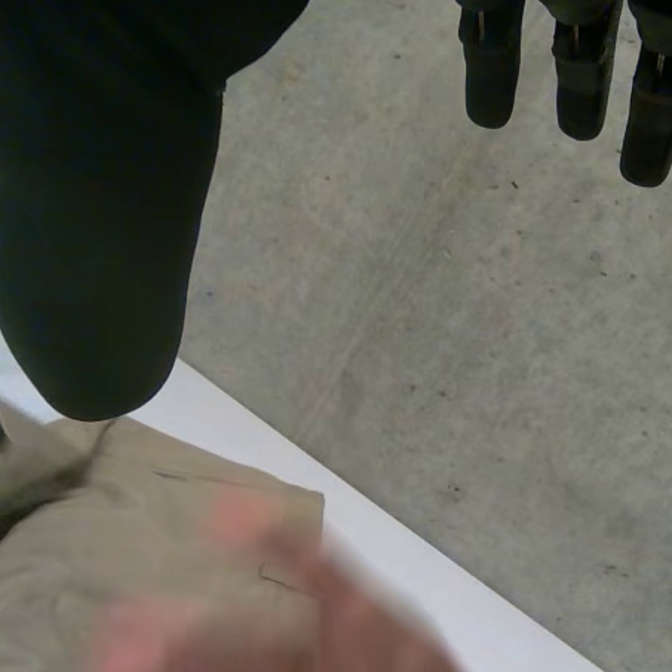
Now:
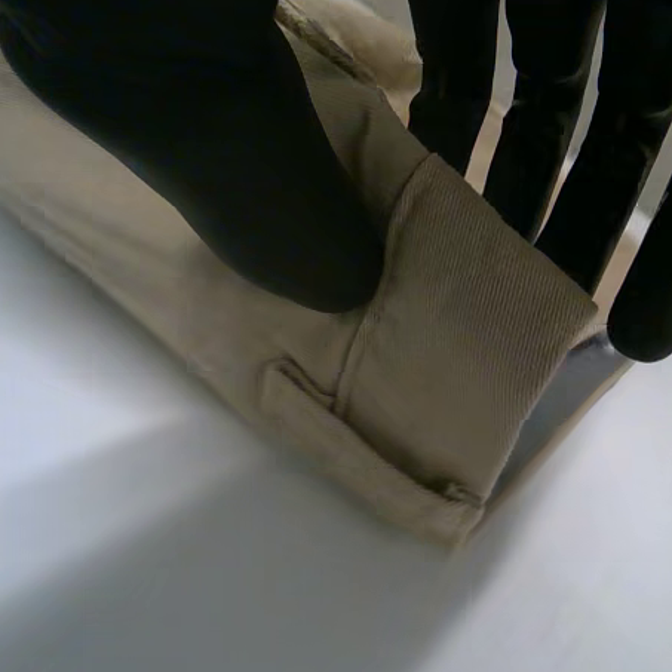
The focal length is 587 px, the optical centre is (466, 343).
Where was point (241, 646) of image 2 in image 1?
out of view
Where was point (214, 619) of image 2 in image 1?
out of view
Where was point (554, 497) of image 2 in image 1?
out of view
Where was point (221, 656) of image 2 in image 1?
out of view
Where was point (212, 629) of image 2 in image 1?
out of view
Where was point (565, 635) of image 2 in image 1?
out of view
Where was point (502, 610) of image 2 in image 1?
out of view
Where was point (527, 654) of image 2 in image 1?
out of view
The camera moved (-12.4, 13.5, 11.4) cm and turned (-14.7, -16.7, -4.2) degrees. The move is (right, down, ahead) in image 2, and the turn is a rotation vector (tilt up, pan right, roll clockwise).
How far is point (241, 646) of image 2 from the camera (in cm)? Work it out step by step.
In image 1: out of view, so can't triangulate
Depth by eye ≈ 12.5 cm
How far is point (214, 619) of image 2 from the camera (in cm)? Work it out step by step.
In image 1: out of view, so can't triangulate
Depth by eye ≈ 12.8 cm
